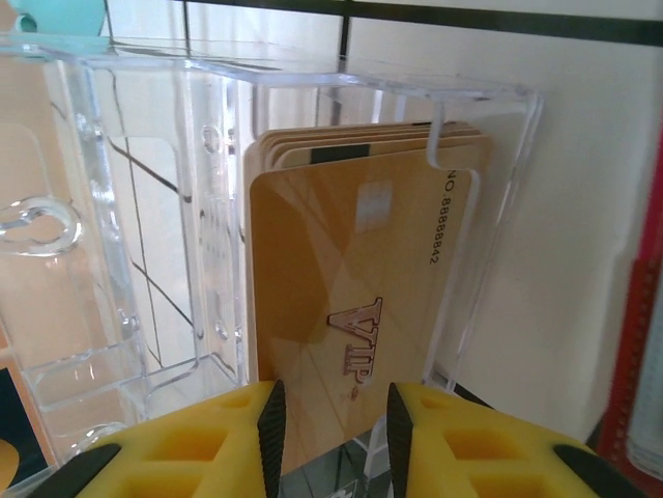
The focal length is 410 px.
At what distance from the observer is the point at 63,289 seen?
520mm

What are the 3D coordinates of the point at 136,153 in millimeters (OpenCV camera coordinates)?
(-129, -66, 272)

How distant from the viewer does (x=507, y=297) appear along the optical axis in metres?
0.106

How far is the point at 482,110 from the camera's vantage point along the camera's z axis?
9.7cm

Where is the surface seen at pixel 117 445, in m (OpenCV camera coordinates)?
(-0.033, 0.030, 0.063)

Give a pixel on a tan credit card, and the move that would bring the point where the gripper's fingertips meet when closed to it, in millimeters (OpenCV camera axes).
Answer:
(342,311), offset (2, -20, 0)

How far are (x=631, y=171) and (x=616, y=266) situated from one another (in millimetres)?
20

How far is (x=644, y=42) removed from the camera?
0.238ft

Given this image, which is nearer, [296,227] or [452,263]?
[296,227]

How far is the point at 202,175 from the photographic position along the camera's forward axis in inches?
8.29

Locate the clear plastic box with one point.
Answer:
(155,208)

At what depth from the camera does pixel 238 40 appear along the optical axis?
0.518 feet

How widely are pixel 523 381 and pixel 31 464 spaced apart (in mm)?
762

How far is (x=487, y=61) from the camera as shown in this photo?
9.3 cm

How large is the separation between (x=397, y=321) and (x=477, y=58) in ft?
0.216

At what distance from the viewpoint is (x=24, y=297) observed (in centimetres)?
49.3

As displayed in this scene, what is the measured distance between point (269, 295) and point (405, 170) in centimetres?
3.7

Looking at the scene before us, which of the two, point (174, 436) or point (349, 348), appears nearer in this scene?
point (174, 436)

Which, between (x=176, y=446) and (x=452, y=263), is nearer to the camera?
(x=176, y=446)
